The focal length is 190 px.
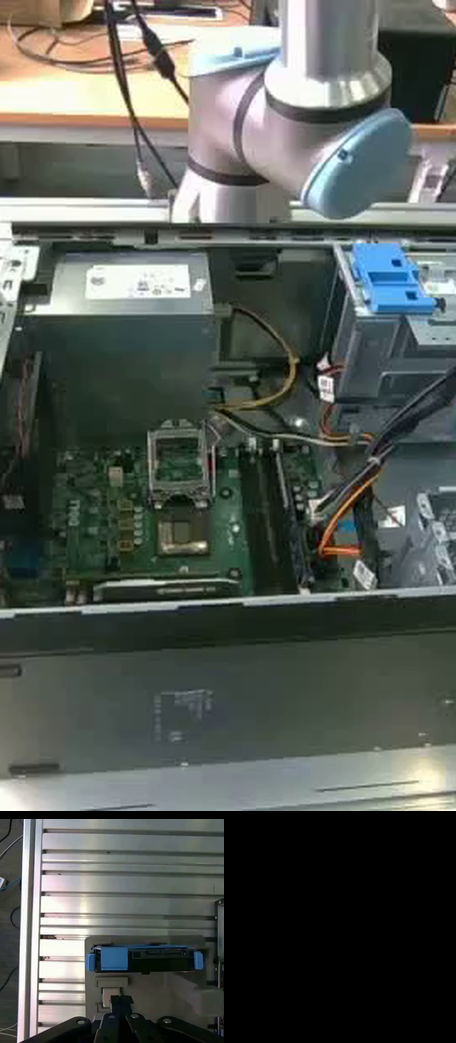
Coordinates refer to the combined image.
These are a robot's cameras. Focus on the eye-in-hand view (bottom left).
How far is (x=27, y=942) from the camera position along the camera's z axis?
33.6cm

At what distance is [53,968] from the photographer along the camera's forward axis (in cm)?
33.7

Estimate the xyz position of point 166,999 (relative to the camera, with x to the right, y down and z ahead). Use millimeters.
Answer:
(97, 122, 329)

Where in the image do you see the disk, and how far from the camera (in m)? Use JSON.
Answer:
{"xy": [144, 959], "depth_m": 0.185}

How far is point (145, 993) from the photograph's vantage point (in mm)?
328

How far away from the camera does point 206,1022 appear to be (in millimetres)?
329

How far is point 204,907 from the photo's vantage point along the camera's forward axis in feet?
1.138

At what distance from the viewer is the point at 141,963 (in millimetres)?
184

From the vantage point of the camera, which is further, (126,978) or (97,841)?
(97,841)

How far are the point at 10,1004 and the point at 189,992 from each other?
125.0 centimetres

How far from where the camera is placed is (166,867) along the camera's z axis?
0.349m

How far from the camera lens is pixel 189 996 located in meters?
0.217

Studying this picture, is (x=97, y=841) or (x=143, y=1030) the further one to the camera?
(x=97, y=841)

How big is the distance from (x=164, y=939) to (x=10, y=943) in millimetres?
1111

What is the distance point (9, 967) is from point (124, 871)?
1.109m

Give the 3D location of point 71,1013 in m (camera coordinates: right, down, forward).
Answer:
(-0.074, 0.149, 0.333)

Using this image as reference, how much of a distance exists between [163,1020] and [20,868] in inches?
52.59

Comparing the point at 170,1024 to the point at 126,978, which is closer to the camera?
the point at 170,1024
